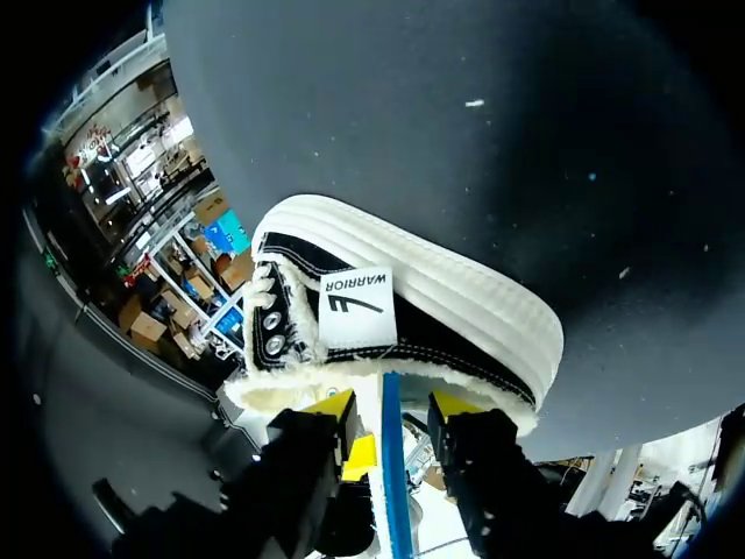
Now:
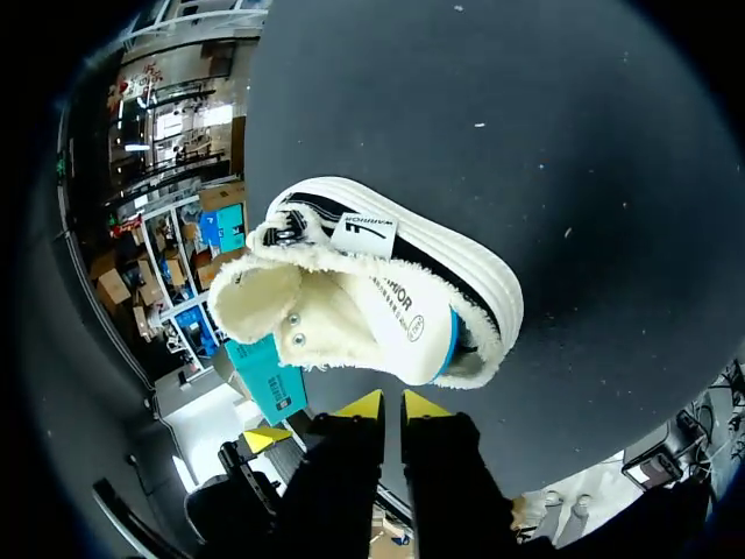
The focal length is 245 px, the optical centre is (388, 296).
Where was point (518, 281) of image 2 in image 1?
[558, 310]
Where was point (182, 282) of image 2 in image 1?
[210, 293]
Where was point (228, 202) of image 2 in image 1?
[224, 207]
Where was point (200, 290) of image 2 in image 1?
[231, 292]
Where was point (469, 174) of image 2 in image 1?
[476, 178]
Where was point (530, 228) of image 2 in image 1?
[574, 255]
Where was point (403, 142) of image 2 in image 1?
[366, 140]
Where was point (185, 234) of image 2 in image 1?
[197, 249]
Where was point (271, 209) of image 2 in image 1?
[253, 246]
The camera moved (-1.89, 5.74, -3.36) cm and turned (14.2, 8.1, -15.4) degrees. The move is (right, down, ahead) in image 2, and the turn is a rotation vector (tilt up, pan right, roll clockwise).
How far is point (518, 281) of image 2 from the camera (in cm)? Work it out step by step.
Same point in image 1: (558, 310)
Lens distortion: too large to triangulate
Depth by eye ≈ 12.9 cm
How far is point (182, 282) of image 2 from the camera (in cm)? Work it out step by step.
Same point in image 1: (210, 293)
Lens distortion: too large to triangulate
Depth by eye ≈ 196.9 cm
